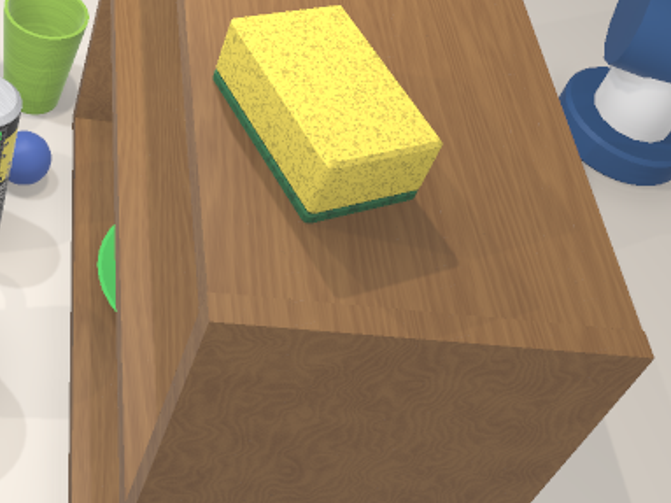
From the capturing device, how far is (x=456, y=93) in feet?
2.032

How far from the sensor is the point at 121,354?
0.670 metres

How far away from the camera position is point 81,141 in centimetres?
99.9

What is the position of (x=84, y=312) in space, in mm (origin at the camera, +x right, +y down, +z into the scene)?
(-182, 44, 893)

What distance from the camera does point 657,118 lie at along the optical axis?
1178mm

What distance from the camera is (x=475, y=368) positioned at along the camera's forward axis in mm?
530

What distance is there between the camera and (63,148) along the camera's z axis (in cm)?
100.8

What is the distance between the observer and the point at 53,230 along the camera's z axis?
95.1 centimetres

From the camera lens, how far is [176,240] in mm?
732
